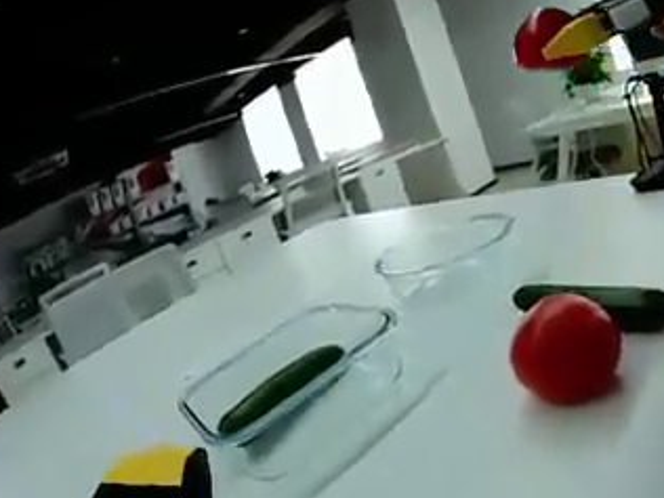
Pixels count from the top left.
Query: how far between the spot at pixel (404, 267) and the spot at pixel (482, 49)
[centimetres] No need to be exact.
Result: It's about 489cm.
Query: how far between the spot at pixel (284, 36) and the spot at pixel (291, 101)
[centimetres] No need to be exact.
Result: It's about 92cm.
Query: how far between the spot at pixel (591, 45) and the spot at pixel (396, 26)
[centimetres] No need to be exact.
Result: It's about 409cm.
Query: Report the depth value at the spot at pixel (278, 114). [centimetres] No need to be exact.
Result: 576cm from the camera.
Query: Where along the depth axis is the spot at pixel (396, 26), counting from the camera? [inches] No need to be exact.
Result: Roughly 152in.
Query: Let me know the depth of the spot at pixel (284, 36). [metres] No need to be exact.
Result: 5.03m, roughly.
